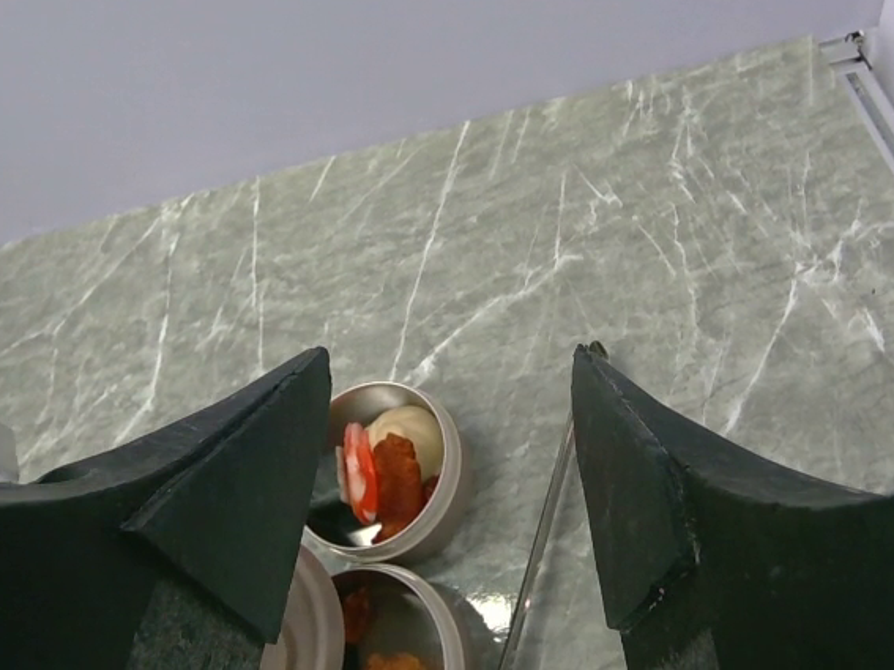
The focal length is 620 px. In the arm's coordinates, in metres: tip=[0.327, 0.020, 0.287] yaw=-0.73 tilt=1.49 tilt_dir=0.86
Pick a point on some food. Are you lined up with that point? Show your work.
Food: at (388, 457)
Spot straight below the gripper: (608, 578)
Offset right in the picture ~ -0.120 m
Offset up in the picture ~ 0.065 m
Picture right, in the arm's axes = (cos(yaw), sin(yaw)) = (cos(-0.73), sin(-0.73)) = (0.745, -0.667)
Picture up, in the arm's axes = (-sin(yaw), cos(yaw)) = (0.667, 0.745)
Move = offset right * picture right + offset up * picture up = -0.120 * (0.745, -0.667) + 0.065 * (0.667, 0.745) = (-0.046, 0.128) m
Target = tip + move = (0.327, 0.020) + (-0.046, 0.128) = (0.281, 0.148) m
Distance to move = sqrt((-0.046)**2 + 0.128**2) = 0.136 m
Lined up (within 0.02 m)? 0.136 >= 0.02, so no
